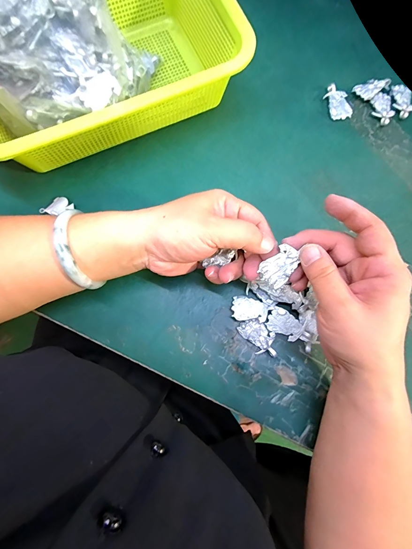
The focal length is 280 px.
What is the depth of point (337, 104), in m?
0.32
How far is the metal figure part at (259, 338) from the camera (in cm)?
26.5
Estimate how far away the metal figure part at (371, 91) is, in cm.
32.7
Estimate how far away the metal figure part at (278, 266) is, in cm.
22.8
